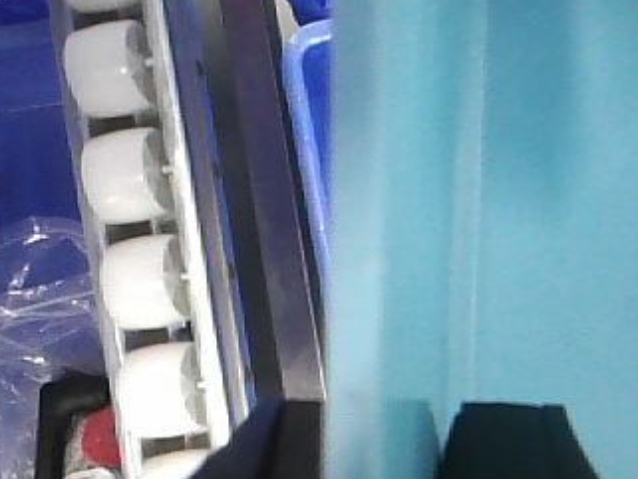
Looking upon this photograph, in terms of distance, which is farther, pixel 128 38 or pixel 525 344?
pixel 128 38

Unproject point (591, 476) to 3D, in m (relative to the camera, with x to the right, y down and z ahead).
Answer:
(0.028, 0.024, 0.098)

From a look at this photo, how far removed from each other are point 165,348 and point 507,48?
0.177 m

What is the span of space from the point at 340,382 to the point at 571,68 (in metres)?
0.100

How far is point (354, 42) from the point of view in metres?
0.111

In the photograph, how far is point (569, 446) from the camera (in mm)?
103

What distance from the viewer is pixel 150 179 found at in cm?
32.0

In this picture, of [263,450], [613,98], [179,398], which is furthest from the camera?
[179,398]

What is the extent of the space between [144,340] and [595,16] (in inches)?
7.61

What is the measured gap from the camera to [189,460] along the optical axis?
1.028 feet

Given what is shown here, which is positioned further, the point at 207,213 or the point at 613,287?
the point at 207,213

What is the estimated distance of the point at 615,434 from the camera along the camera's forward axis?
0.179 meters

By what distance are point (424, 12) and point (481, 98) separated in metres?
0.045

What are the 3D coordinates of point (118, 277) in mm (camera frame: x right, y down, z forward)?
(-63, 12, 317)

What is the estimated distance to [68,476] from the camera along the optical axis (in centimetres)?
80.2

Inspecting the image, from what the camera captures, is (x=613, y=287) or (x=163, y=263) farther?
(x=163, y=263)

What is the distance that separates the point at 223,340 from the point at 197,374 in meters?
0.014

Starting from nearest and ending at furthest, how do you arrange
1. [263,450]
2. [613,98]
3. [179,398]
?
[263,450] < [613,98] < [179,398]

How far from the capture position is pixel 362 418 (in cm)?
9.1

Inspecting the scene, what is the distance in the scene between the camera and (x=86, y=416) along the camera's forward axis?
2.665ft

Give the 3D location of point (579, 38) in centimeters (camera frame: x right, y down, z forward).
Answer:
(4.6, -3.6, 17.2)

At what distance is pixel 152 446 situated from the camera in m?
0.316
